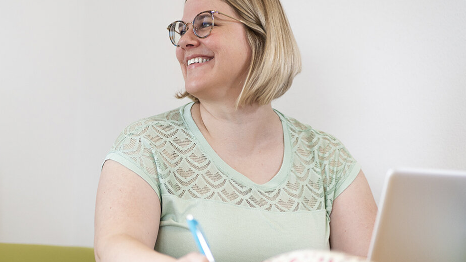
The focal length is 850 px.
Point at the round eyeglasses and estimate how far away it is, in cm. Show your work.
Location: (197, 26)
Endpoints: (167, 34), (240, 19)
Size in the image = sqrt((240 - 167)^2 + (34 - 19)^2) = 75 px
Real size ≈ 14.4 cm
Distance from the camera = focal length * real size / size in the image = 850 * 14.4 / 75 = 163.2 cm
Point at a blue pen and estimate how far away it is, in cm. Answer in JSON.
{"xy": [204, 247], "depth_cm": 105.7}
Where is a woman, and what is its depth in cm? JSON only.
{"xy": [226, 161], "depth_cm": 160.1}
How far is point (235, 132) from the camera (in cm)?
164.8
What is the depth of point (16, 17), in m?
1.96
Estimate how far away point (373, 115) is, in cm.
183.2
